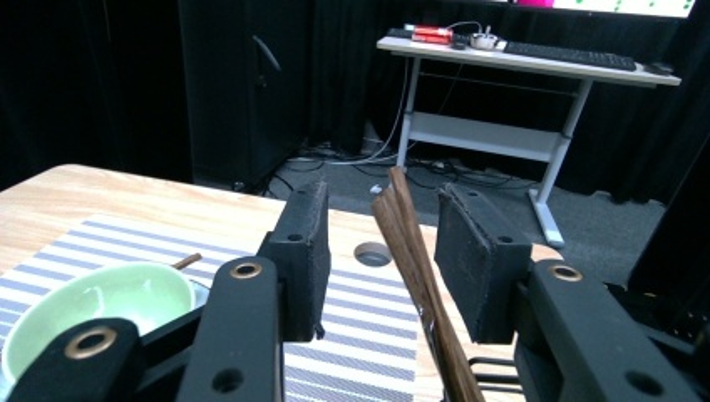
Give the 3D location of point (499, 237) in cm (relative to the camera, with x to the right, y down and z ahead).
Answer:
(3.1, 0.8, 7.7)

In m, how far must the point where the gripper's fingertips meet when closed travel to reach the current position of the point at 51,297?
0.307

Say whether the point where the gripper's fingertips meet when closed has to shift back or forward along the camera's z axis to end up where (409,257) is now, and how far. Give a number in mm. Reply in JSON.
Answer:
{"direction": "forward", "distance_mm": 65}

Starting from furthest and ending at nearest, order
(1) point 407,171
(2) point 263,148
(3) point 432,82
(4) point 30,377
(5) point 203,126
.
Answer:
(1) point 407,171, (3) point 432,82, (2) point 263,148, (5) point 203,126, (4) point 30,377

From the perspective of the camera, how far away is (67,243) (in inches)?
17.48

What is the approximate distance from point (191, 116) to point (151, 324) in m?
1.438

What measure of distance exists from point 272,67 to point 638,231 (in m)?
1.879

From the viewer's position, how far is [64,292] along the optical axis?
0.291 metres

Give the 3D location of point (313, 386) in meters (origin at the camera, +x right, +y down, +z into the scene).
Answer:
(-0.034, 0.159, 0.312)

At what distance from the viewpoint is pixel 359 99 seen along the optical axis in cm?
202.0

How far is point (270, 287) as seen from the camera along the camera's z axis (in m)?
0.065

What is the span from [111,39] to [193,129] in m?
0.455

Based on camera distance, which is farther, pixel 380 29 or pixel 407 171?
pixel 407 171

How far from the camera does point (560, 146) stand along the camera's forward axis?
5.482ft

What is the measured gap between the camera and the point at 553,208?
1.868 m

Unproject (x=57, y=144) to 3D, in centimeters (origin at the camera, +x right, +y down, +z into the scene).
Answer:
(-100.8, -19.2, 122.9)

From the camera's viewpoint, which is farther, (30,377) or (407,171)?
(407,171)

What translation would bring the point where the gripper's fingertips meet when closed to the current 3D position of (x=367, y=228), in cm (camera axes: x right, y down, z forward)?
(1.1, 3.2, 40.2)

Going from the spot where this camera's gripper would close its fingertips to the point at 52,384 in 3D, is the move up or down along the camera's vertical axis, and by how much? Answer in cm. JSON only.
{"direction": "down", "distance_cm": 1.7}

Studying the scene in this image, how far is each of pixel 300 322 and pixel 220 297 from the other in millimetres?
22

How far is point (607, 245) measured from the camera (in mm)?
1620

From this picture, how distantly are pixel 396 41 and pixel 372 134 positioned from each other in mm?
803

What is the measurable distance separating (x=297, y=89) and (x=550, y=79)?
48.08 inches

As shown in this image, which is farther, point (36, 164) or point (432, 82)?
point (432, 82)

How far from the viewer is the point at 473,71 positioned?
5.855 feet

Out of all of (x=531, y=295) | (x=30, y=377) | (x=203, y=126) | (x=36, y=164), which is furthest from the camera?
(x=203, y=126)

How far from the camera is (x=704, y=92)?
162.1cm
